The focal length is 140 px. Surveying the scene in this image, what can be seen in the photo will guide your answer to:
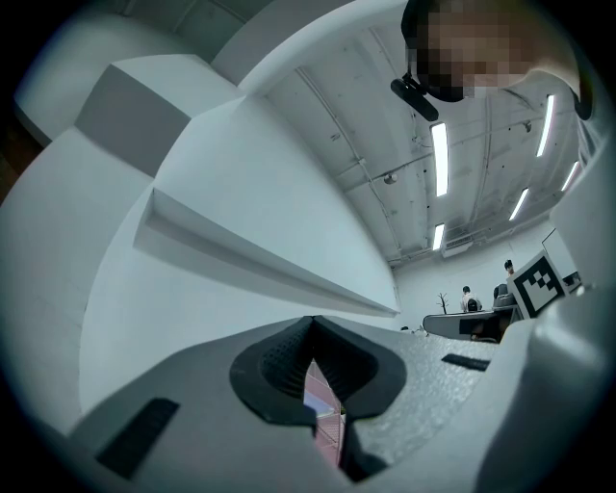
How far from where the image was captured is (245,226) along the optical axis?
1.838ft

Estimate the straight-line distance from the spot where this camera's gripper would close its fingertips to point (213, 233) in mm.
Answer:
561

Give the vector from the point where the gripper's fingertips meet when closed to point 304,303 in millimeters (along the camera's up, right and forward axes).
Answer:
(-337, -38, 817)

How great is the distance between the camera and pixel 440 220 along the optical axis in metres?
3.010

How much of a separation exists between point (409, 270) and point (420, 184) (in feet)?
11.028

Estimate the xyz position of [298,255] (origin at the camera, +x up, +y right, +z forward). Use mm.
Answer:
(-57, -56, 787)

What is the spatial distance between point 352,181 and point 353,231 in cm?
81.7

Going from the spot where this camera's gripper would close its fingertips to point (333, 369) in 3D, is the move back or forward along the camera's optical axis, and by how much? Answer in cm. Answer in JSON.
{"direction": "back", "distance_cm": 3.0}

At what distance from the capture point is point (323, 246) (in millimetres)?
1068

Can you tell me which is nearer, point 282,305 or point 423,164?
point 282,305

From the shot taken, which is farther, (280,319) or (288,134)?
(288,134)

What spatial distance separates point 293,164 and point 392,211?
8.500 feet

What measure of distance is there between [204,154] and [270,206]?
39.2cm

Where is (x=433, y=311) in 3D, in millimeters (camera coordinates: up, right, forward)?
(-2169, 4059, 3645)

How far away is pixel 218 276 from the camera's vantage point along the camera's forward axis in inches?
21.46

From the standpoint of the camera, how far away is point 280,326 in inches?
3.58

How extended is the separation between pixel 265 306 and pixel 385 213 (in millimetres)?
2640

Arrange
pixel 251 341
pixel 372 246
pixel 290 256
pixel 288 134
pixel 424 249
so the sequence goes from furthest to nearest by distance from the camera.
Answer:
pixel 424 249 → pixel 372 246 → pixel 288 134 → pixel 290 256 → pixel 251 341

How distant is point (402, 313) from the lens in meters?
4.145

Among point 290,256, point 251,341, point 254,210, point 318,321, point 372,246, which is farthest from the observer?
point 372,246

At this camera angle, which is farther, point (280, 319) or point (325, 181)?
point (325, 181)

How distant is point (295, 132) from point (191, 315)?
6.416 ft

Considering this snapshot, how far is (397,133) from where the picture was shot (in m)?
1.551

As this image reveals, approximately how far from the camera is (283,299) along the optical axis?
79.4 centimetres

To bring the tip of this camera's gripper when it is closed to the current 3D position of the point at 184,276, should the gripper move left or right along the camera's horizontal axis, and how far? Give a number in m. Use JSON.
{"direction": "left", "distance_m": 0.470}

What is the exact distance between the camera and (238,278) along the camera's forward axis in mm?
618

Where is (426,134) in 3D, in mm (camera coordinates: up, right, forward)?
(1525, 1615, 1372)
